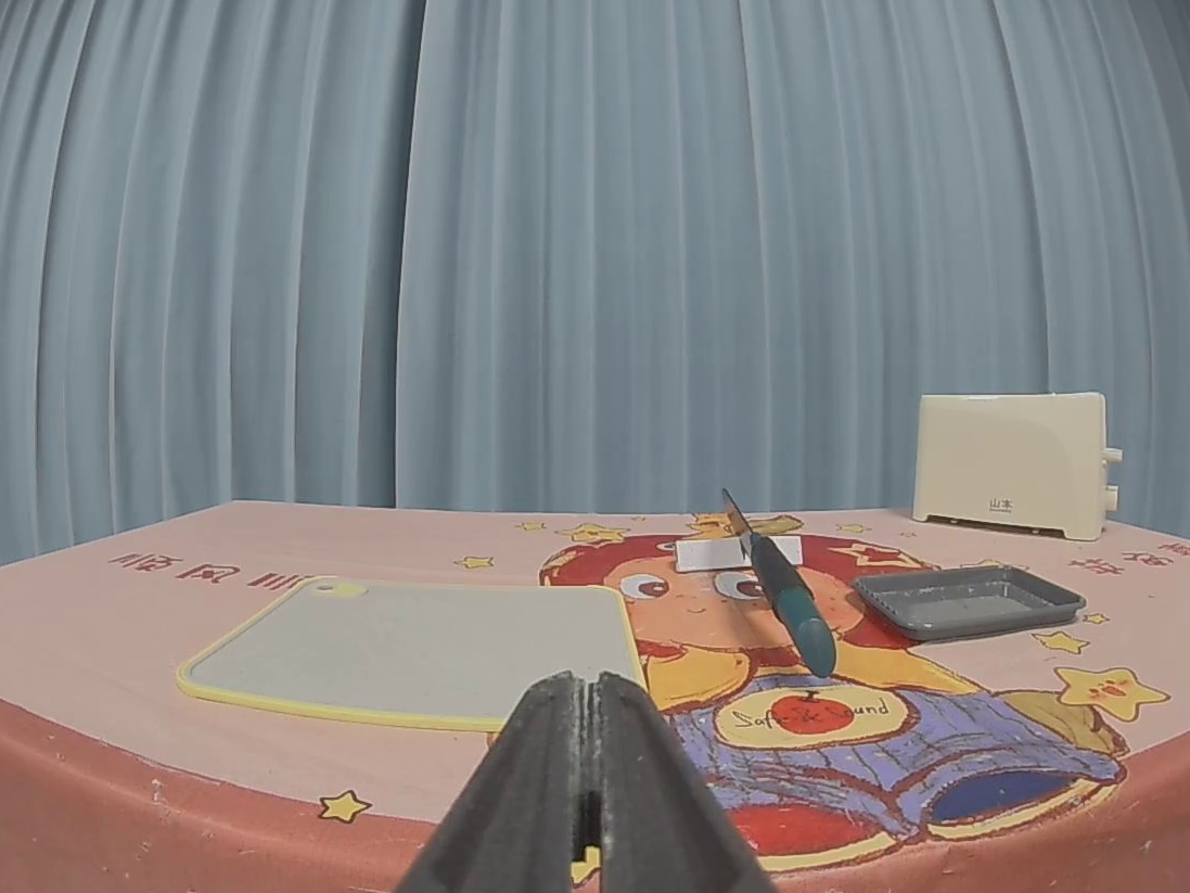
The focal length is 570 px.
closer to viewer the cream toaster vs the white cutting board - The white cutting board.
